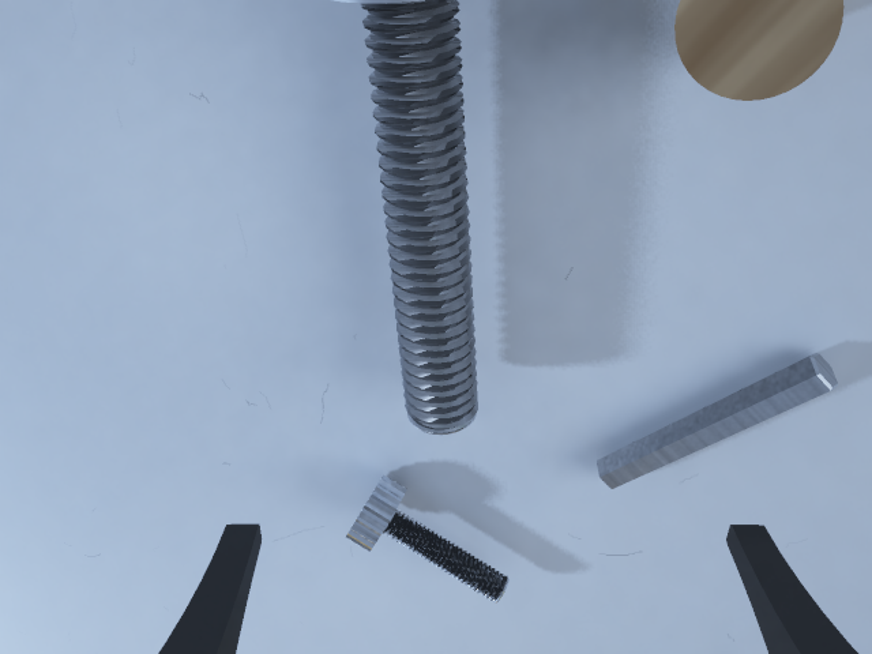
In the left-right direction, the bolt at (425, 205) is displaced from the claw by 1.2 centimetres left.
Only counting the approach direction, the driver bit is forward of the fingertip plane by 2.5 centimetres.
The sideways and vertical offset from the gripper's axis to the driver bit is 4.6 centimetres right and 0.5 centimetres up.
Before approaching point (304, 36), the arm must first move 3.5 centimetres left and 7.1 centimetres up.
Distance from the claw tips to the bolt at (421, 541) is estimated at 7.4 centimetres.
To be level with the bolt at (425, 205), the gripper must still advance 2.7 centimetres.
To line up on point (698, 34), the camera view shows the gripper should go up.
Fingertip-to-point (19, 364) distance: 18.7 centimetres.
